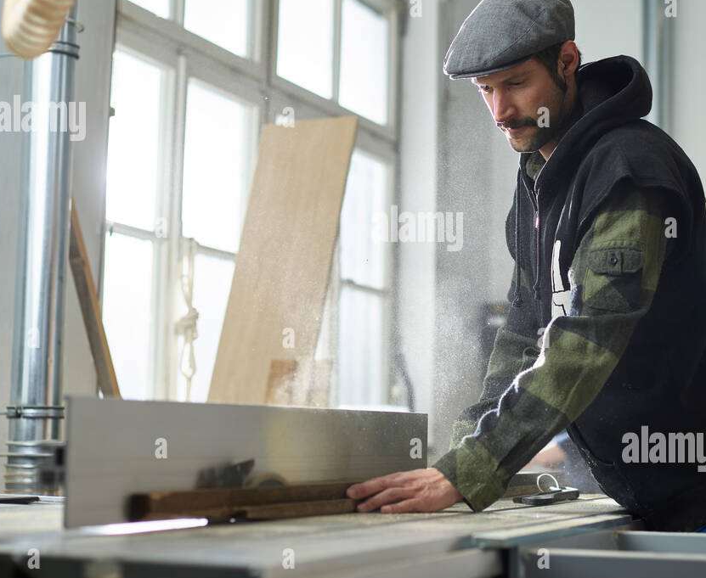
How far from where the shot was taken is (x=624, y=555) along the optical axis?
1.04 meters

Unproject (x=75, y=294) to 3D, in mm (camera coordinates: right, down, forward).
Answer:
(-809, 14, 3476)

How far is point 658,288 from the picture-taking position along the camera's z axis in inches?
59.8

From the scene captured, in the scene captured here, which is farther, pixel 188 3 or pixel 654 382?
pixel 188 3

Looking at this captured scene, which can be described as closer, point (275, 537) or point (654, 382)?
point (275, 537)

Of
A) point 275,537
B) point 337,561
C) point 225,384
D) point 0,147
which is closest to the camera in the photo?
point 337,561

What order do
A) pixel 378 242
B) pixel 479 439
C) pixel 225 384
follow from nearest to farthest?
1. pixel 479 439
2. pixel 225 384
3. pixel 378 242

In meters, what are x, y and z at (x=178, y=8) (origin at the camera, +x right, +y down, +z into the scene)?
(-0.63, -1.02, 4.30)

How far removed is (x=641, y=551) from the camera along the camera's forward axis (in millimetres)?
1348

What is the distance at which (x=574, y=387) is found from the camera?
1.33m

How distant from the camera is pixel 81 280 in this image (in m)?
3.39

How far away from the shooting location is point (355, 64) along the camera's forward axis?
5607mm

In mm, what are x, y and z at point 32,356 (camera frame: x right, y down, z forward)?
(-787, 165, 2941)

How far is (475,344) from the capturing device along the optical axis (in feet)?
17.9

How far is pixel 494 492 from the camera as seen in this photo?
135 centimetres

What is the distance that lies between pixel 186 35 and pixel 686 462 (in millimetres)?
3230

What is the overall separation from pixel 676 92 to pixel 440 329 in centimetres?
166

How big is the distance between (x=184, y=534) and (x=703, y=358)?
2.56 ft

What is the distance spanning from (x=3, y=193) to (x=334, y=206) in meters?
1.20

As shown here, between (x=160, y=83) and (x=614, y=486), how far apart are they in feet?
10.0

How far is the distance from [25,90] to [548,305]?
6.13ft

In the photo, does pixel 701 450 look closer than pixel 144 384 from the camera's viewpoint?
Yes

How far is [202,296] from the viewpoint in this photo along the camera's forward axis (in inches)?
175
